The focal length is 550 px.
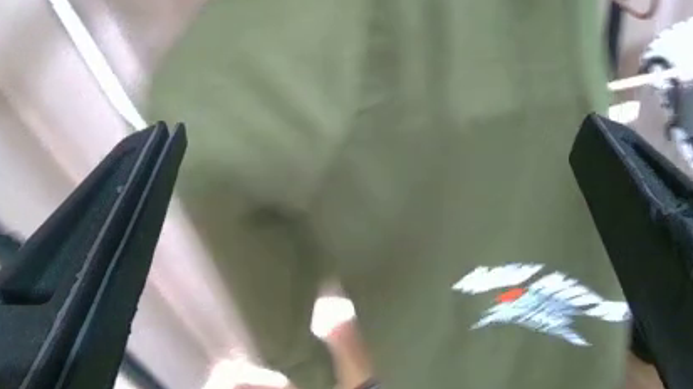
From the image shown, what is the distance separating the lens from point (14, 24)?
22.71 inches

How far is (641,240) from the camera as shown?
0.126 meters

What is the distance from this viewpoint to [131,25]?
635mm

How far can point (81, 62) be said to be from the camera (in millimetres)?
627

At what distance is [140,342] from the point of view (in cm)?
97.3

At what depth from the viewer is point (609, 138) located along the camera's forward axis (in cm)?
13.5

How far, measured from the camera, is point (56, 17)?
583 millimetres

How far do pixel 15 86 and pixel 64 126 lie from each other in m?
0.074

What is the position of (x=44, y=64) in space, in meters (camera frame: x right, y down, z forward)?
(-0.349, -0.151, 0.617)

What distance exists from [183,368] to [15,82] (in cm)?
66.2

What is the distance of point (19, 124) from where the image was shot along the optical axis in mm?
678

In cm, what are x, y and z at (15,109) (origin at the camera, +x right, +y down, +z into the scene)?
(-41.0, -10.6, 66.4)

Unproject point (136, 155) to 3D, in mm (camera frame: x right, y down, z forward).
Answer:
(-49, -9, 126)

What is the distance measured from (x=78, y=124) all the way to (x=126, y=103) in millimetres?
69

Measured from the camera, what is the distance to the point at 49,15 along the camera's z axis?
57.8 cm
